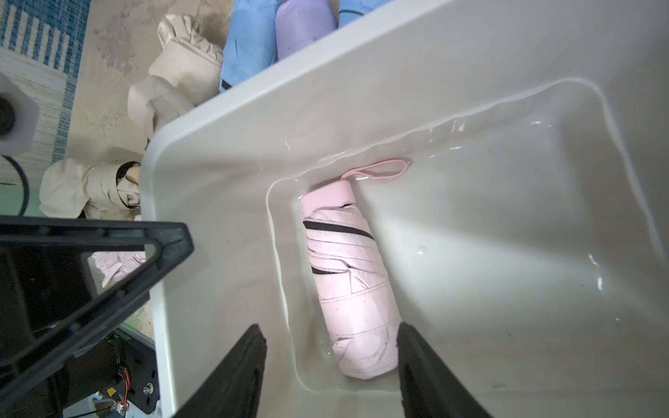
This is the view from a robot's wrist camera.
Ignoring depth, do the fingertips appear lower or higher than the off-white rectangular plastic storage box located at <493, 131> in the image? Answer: Lower
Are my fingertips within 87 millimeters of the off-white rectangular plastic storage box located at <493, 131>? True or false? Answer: False
